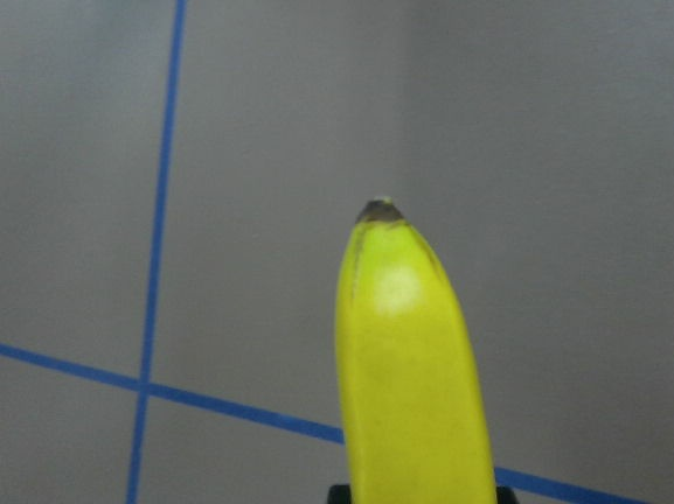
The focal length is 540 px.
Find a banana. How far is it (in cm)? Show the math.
Pixel: (411, 401)
Opposite edges: (337, 364), (470, 346)
Size in the image = √((470 − 337)² + (364 − 346)²) = 134 px
Real size ≈ 3.4 cm
Distance = focal length × real size ÷ size in the image = 540 × 3.4 ÷ 134 = 13.7 cm
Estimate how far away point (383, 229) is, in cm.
14.3
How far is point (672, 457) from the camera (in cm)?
28.9
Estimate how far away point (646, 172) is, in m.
0.307
